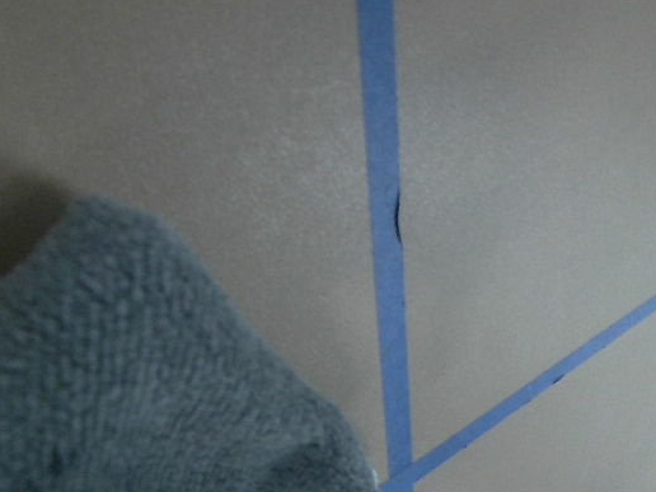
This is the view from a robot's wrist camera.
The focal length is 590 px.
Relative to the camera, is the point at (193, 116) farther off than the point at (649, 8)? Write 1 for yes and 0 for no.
0
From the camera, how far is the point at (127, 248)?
roughly 3.9 inches
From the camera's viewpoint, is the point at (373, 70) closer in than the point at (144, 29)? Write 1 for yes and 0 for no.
0
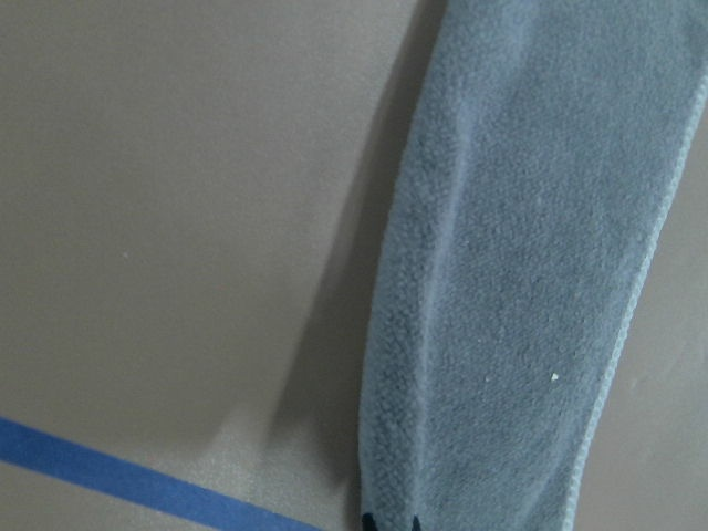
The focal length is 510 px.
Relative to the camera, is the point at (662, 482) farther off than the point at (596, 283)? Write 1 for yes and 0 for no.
1
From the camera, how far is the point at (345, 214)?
roughly 6.1 inches
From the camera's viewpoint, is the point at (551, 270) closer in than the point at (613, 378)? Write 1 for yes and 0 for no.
1
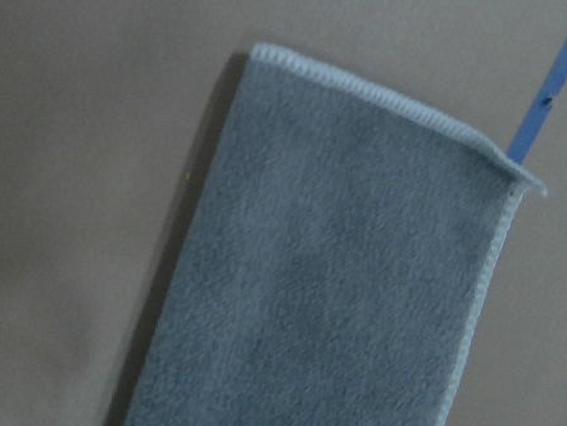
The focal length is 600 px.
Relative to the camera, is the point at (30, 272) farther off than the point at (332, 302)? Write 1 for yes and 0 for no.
0
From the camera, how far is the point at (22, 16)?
roughly 6.1 inches
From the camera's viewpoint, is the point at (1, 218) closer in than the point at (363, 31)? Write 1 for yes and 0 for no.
1
